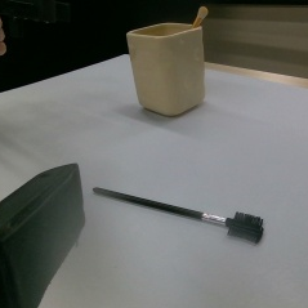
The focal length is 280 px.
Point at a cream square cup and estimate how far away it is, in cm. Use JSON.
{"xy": [166, 67], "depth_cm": 35.0}
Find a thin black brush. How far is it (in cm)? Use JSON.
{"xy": [182, 210], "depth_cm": 23.9}
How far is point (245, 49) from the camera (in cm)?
159.7
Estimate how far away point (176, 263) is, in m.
0.200
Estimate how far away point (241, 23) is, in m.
1.539
